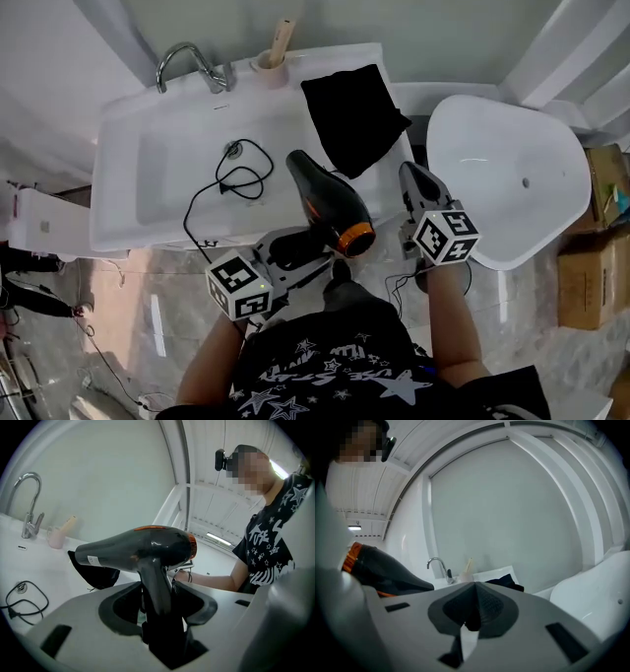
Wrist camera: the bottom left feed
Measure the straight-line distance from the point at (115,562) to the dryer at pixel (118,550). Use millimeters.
22 mm
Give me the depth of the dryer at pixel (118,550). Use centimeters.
10.6 cm
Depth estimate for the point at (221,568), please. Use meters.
3.017 m
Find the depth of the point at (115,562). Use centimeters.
10.9 cm
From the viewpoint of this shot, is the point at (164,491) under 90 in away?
Yes
